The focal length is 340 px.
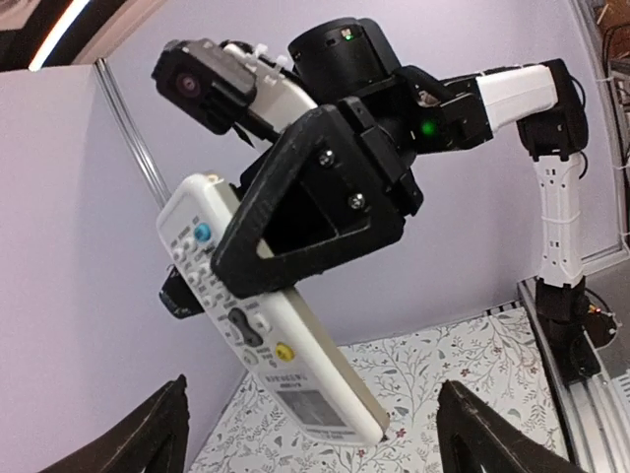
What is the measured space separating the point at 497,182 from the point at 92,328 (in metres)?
0.844

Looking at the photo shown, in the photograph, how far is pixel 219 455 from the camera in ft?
1.935

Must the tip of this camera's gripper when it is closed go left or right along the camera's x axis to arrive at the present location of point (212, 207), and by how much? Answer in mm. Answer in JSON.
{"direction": "left", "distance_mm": 34}

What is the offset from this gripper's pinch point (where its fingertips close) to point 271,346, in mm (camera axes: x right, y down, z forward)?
(-16, -9, 27)

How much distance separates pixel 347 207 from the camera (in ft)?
0.434

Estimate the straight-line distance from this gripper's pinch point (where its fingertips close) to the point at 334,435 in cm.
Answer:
4.9

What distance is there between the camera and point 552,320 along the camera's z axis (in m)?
0.439

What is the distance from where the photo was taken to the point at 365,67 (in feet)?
0.658

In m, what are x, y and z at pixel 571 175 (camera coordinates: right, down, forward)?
(0.341, -0.073, 0.347)

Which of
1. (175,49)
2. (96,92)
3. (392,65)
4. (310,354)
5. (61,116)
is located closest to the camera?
(310,354)

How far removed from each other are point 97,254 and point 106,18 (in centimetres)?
259.7

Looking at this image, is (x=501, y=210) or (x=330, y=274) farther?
(x=330, y=274)

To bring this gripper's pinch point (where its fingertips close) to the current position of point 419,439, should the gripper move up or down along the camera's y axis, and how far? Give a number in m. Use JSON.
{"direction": "down", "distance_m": 0.284}

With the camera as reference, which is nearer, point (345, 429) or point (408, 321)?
point (345, 429)

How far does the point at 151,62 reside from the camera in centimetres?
67.6

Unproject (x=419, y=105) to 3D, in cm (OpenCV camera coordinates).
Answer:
(7.8, -9.1, 22.4)

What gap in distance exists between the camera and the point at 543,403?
38.8cm

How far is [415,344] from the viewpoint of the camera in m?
0.673

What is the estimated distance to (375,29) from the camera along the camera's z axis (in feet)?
0.698

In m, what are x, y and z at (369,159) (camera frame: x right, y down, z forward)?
(0.024, -0.031, 0.139)

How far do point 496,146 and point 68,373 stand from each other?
0.902 metres

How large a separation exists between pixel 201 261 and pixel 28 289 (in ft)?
1.866

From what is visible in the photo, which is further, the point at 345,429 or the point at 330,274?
the point at 330,274

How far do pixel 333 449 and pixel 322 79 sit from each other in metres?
0.575

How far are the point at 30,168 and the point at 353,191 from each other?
68.9cm

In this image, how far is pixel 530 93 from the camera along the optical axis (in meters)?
0.292

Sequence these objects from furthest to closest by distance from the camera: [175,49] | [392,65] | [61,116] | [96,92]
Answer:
1. [96,92]
2. [61,116]
3. [392,65]
4. [175,49]
